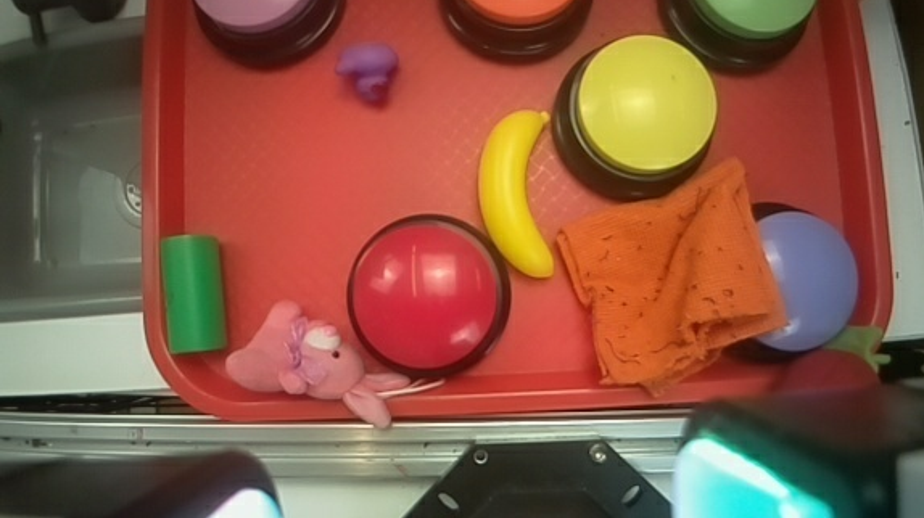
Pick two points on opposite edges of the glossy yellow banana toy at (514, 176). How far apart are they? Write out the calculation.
Real span ≈ 8.3 cm
Edge pixels: (512, 113), (517, 269)
Span in pixels = sqrt((517 - 512)^2 + (269 - 113)^2) = 156 px
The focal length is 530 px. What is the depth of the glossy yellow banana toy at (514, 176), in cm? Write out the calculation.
Distance = focal length * real span / span in pixels = 530 * 8.3 / 156 = 28.2 cm
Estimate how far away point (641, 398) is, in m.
0.273
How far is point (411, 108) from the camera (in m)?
0.294
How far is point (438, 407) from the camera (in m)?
0.276
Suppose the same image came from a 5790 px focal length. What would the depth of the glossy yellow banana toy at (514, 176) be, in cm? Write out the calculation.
Distance = focal length * real span / span in pixels = 5790 * 8.3 / 156 = 308.1 cm
